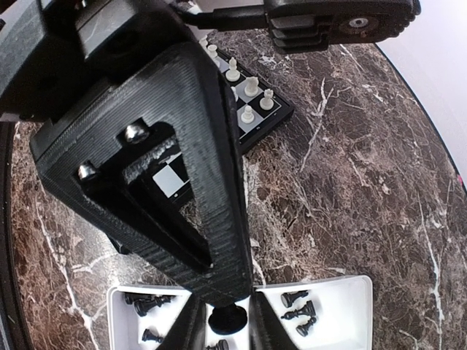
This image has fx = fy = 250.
From the tips of the fingers, how far forward along the approach axis is the black pawn at (303, 328)? Measure in centimeters. Number only.
7.1
How far off is the black chessmen at (307, 310) from the fingertips in each gripper direction? Measure in centimeters. Number only. Count right and down and forward as positive.
(8.4, 13.9, 8.3)
Tell me the sideways distance I'd have to cover to line up with the black pawn at (303, 328). Measure in centimeters. Number only. Positive means right.
8.2
